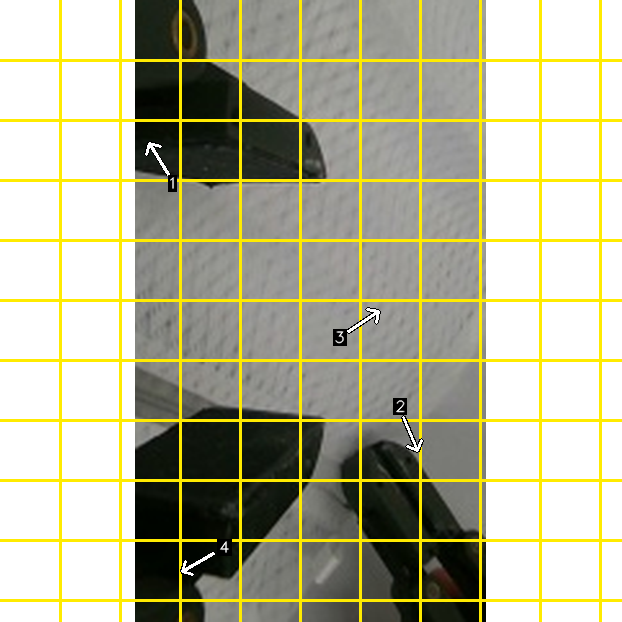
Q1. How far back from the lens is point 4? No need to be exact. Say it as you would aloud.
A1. three inches

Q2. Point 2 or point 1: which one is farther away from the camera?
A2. point 2

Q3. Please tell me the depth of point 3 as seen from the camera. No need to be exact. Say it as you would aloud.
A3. eight inches

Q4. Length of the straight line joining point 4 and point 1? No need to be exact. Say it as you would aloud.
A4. two inches

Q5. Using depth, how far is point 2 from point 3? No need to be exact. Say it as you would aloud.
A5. three inches

